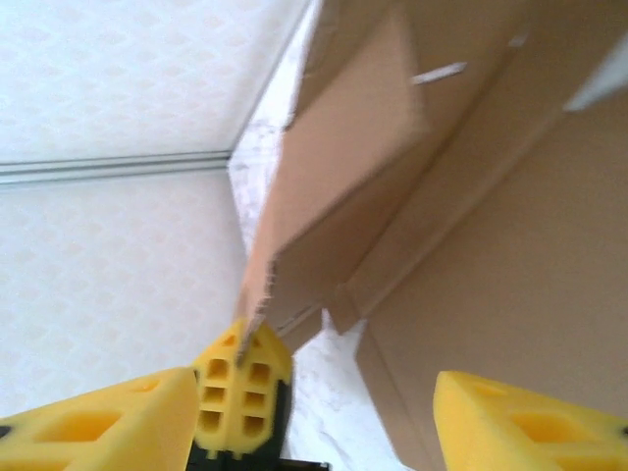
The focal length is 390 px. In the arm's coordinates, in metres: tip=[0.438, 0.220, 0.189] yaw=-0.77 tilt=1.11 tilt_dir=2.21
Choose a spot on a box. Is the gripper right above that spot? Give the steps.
Box: pixel (445, 208)
Spot straight below the gripper: right of the image
Gap right in the image ≈ -0.133 m
Gap up in the image ≈ 0.003 m
Image right, in the arm's axes = (cos(yaw), sin(yaw)) = (cos(-0.77), sin(-0.77)) = (0.718, -0.696)
Image up, in the arm's axes = (-sin(yaw), cos(yaw)) = (0.696, 0.718)
Move = gap right * image right + gap up * image up = -0.133 * (0.718, -0.696) + 0.003 * (0.696, 0.718) = (-0.093, 0.095) m
Goal = tip + move = (0.438, 0.220) + (-0.093, 0.095) = (0.345, 0.315) m
Distance to move = sqrt((-0.093)^2 + 0.095^2) = 0.133 m
Lined up (within 0.02 m)? 0.133 >= 0.02, so no
